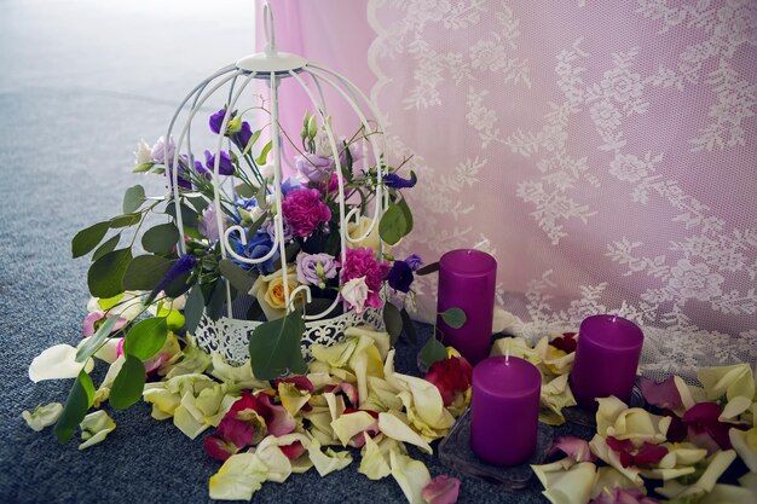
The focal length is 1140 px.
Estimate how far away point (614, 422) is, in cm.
113.0
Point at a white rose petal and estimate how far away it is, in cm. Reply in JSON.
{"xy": [57, 364], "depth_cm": 124.8}
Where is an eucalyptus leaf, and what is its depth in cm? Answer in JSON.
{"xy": [278, 347], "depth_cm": 111.5}
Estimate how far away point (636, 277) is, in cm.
124.8
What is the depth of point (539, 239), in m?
1.295
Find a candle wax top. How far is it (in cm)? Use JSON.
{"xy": [507, 377], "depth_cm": 107.1}
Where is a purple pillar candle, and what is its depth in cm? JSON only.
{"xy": [468, 297], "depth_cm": 121.6}
